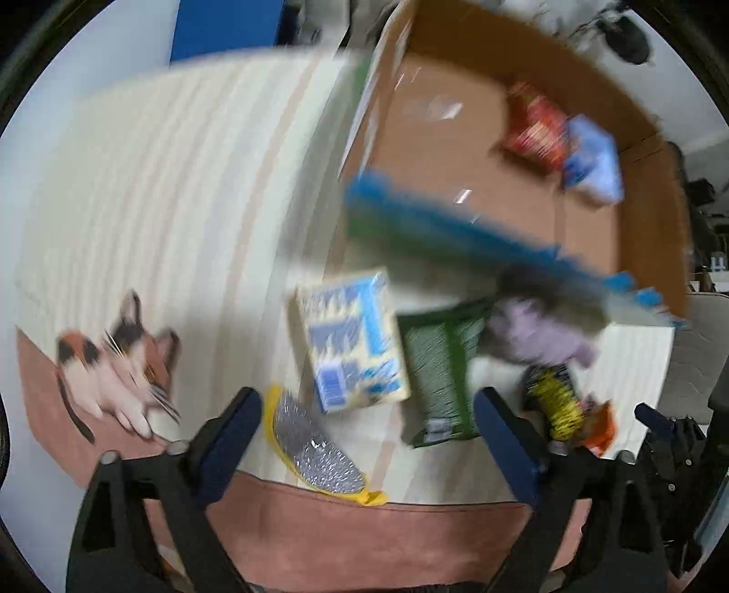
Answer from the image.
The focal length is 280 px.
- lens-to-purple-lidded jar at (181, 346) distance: Not in the image.
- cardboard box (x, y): (592, 236)
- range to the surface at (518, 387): 24.6 centimetres.
